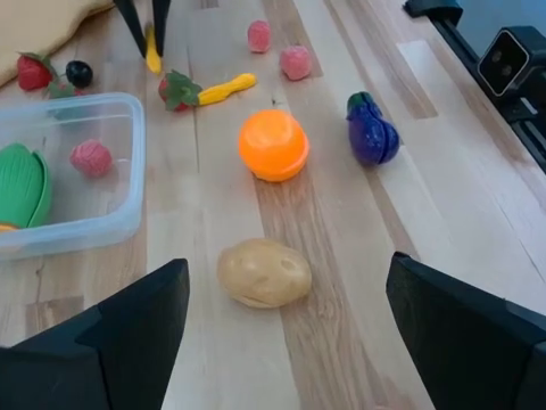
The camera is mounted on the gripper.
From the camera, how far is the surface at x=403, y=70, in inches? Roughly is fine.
15 in
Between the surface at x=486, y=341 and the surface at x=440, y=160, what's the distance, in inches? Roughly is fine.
11 in
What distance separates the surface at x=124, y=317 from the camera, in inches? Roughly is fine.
3 in
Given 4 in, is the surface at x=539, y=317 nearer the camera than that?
yes
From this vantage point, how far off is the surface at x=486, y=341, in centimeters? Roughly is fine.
7 cm
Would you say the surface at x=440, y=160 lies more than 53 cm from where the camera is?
no
